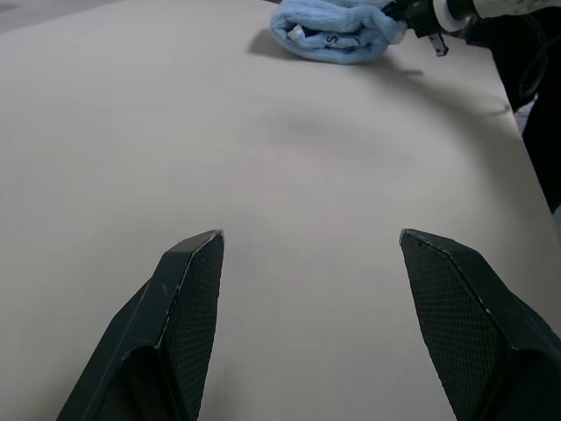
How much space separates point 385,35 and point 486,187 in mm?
225

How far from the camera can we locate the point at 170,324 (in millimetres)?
62

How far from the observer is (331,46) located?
1.357 ft

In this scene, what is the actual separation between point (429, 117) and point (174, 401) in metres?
0.355

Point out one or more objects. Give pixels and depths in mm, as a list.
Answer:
- towel [332,31]: 404 mm

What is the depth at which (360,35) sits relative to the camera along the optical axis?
0.404m

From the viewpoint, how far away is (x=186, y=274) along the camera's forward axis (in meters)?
0.071

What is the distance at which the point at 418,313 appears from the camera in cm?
9.2

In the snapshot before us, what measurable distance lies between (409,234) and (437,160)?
220 mm

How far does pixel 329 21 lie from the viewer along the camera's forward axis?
1.293ft

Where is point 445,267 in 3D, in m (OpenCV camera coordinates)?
(0.036, 0.012, 0.076)

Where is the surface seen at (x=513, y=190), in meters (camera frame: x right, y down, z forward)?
(0.181, -0.016, 0.266)

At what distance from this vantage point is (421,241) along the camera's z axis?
0.090 metres

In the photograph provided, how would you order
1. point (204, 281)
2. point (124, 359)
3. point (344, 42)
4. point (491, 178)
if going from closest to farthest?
point (124, 359) → point (204, 281) → point (491, 178) → point (344, 42)

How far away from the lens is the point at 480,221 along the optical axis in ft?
0.774

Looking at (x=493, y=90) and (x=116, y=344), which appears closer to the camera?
(x=116, y=344)

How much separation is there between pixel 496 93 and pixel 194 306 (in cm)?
46.6

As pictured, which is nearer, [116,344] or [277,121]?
[116,344]
